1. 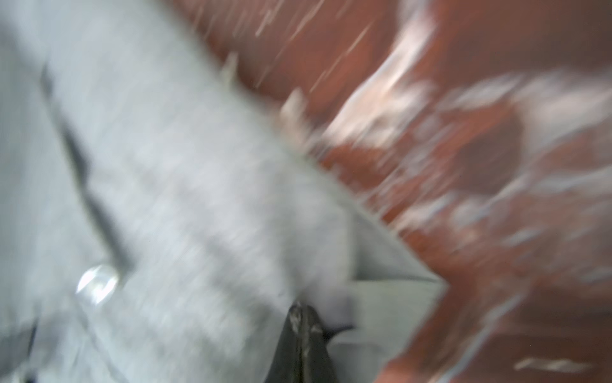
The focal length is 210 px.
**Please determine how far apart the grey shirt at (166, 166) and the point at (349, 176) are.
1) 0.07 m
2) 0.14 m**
1) 0.07 m

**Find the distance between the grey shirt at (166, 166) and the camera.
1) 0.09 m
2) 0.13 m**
1) 0.09 m

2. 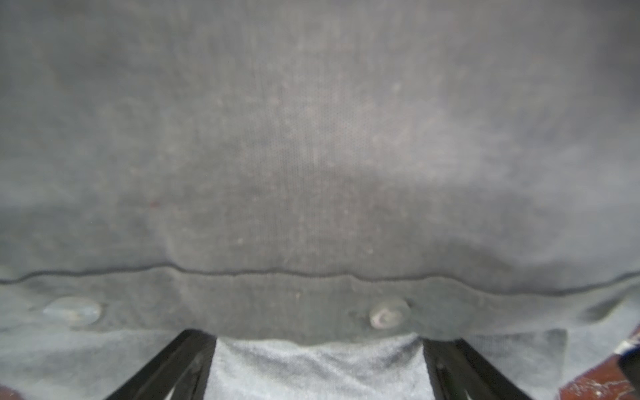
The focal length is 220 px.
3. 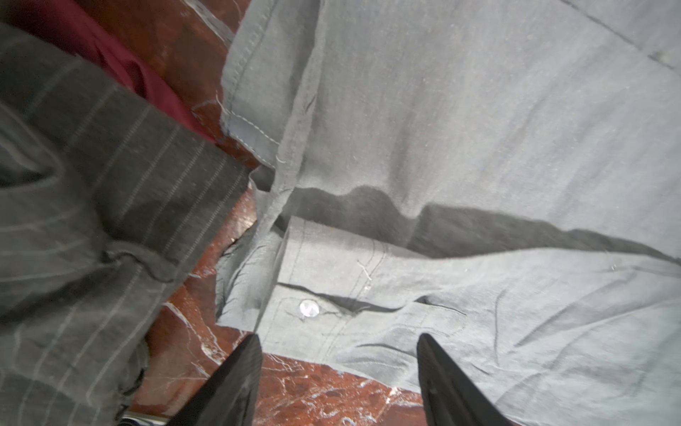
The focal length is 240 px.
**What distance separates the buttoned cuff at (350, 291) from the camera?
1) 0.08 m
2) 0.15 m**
2) 0.15 m

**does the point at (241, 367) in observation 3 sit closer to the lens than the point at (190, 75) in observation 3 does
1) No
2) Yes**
2) Yes

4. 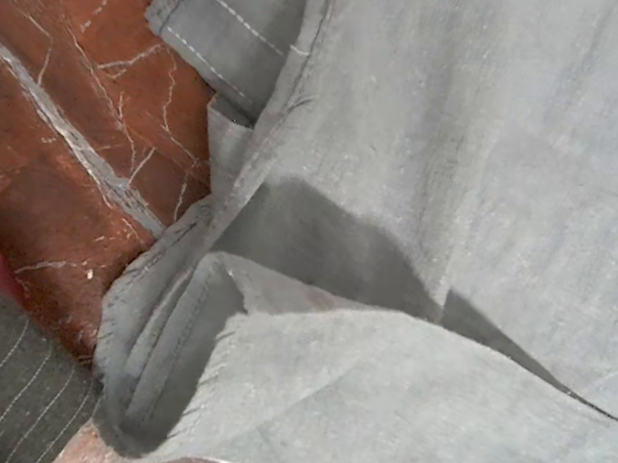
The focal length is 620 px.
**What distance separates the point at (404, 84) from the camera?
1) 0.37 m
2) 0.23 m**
2) 0.23 m

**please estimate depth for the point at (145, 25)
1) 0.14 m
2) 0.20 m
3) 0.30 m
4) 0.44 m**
2) 0.20 m

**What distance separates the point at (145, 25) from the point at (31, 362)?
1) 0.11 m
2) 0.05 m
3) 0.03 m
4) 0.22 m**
1) 0.11 m

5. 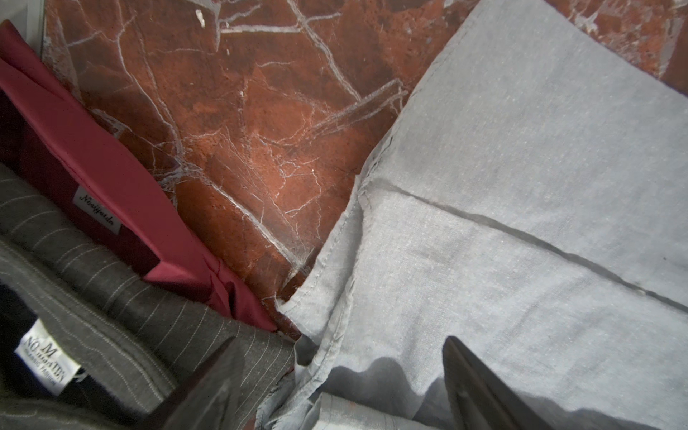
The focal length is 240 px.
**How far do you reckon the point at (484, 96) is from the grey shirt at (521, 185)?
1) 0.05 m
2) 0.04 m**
1) 0.05 m

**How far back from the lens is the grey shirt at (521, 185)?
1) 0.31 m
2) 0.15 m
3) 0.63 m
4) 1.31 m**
2) 0.15 m

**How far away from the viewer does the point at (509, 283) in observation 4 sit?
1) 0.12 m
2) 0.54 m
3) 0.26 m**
3) 0.26 m

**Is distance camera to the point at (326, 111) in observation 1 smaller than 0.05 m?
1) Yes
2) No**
2) No

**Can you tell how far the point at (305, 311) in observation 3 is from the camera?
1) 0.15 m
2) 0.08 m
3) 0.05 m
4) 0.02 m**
1) 0.15 m

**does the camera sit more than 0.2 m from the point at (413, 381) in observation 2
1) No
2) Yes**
1) No

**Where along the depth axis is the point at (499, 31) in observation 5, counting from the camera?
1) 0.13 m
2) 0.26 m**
1) 0.13 m

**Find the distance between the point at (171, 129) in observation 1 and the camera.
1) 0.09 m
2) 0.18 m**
1) 0.09 m

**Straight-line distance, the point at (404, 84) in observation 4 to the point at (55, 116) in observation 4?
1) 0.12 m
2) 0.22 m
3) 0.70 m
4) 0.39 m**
1) 0.12 m

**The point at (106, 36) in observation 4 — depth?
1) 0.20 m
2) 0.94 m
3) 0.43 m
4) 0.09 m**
1) 0.20 m

